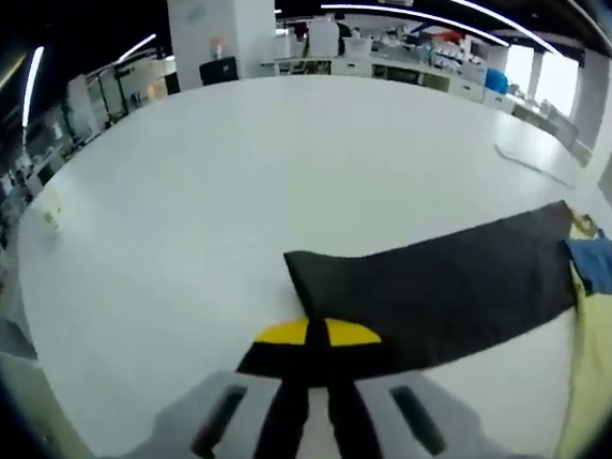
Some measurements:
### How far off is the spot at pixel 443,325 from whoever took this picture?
5.0 inches.

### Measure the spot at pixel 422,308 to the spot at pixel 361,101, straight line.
20.7 inches.

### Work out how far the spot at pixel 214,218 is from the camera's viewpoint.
8.6 inches.

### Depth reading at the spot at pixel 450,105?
21.2 inches.

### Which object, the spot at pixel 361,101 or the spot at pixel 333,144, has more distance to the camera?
The spot at pixel 361,101.

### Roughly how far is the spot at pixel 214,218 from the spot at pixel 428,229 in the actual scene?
8.3 inches.

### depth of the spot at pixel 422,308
5.5 inches.

